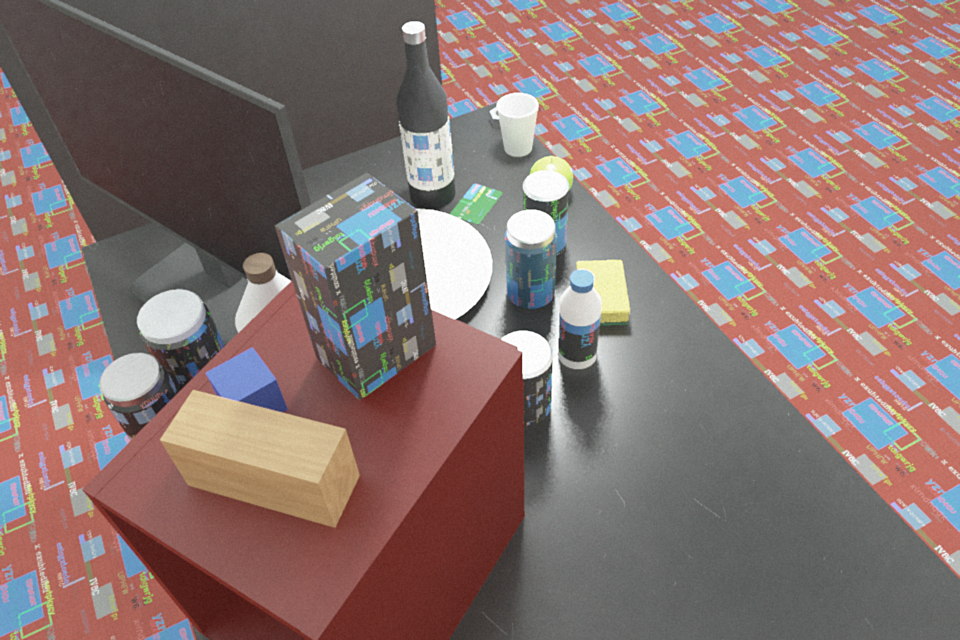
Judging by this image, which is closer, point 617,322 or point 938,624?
point 938,624

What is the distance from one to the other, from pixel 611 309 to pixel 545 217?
159 millimetres

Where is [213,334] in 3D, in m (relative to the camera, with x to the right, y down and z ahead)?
(-0.344, 0.019, 1.073)

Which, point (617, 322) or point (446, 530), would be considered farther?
point (617, 322)

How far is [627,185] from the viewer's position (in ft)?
7.80

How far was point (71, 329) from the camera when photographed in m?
2.12

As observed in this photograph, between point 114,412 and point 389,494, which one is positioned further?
point 114,412

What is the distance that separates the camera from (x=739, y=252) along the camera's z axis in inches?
85.95

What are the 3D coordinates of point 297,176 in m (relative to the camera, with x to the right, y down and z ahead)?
(-0.193, -0.151, 0.877)

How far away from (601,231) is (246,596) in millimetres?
851

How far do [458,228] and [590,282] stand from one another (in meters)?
0.34

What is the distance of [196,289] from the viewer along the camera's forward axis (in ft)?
4.10

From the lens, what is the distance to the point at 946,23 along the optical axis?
2.85 meters

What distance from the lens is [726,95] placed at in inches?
103.89

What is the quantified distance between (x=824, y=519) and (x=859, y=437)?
3.056 ft

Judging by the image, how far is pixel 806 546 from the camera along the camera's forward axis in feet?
3.12

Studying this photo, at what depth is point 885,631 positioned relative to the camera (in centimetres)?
88.4
